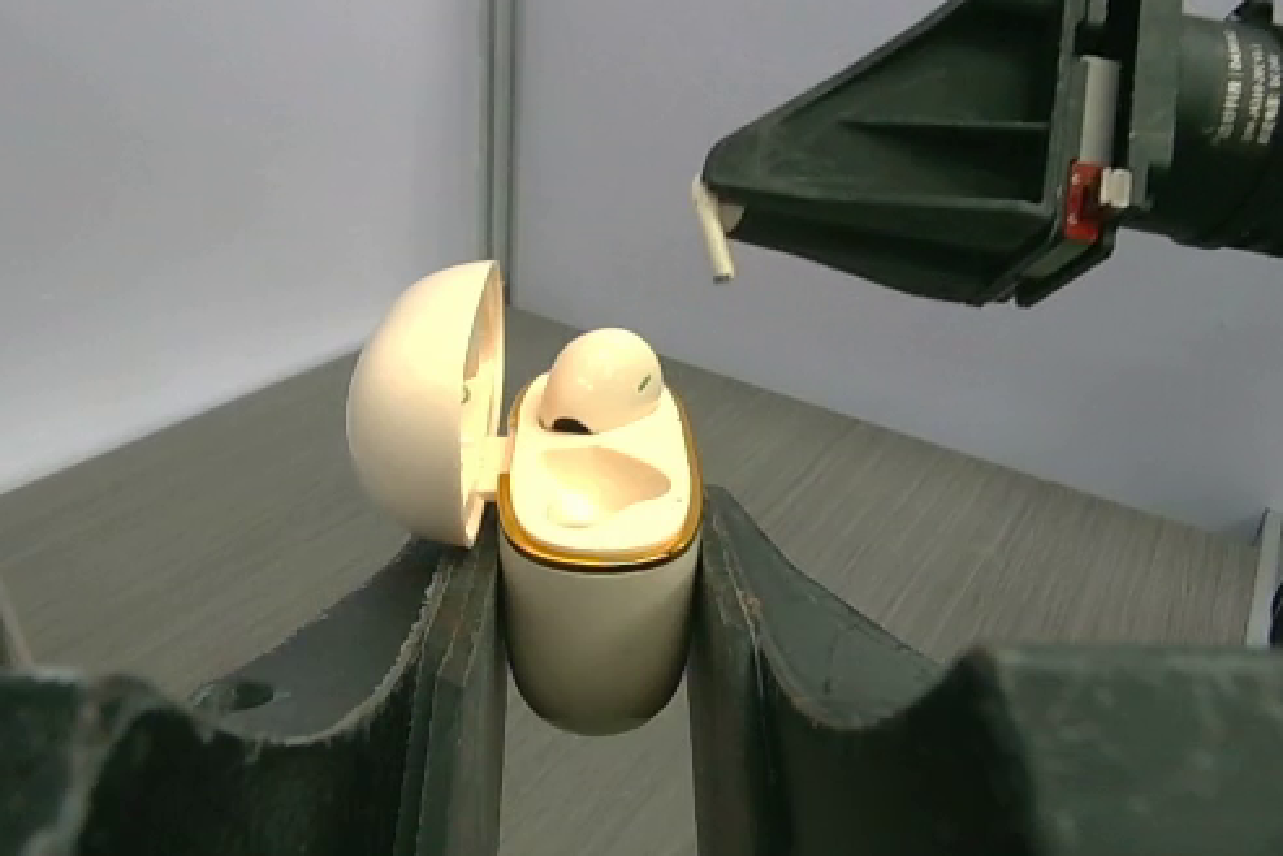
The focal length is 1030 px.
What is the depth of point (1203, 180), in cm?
24.8
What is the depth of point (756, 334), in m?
0.923
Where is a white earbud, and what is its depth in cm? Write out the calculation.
Position in the image: (605, 386)
Edge pixels: (547, 381), (662, 381)
Size in the image = 662 - 547 = 115 px
Physical size ~ 1.4 cm
Depth = focal length * physical size / size in the image = 1030 * 1.4 / 115 = 12.5 cm
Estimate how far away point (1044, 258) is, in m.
0.244
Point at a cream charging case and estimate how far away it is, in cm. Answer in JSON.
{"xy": [599, 511], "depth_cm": 11.1}
